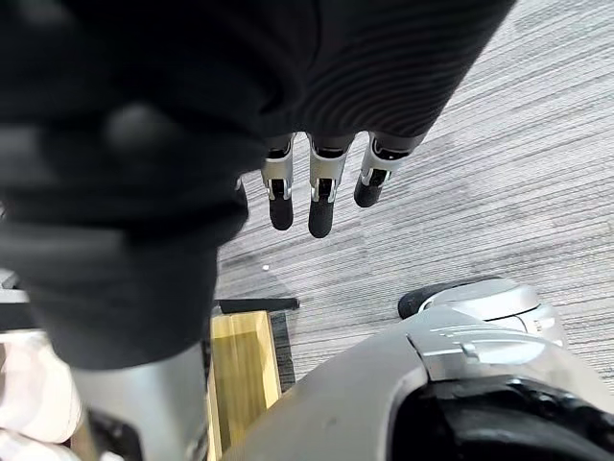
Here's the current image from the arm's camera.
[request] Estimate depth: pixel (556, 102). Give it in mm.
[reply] 468
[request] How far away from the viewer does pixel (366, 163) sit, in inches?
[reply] 6.2
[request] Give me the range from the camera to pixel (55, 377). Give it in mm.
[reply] 249
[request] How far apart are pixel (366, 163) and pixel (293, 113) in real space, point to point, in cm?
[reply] 10.1
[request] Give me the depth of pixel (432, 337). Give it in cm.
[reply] 8.7
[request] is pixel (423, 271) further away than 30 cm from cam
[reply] Yes.
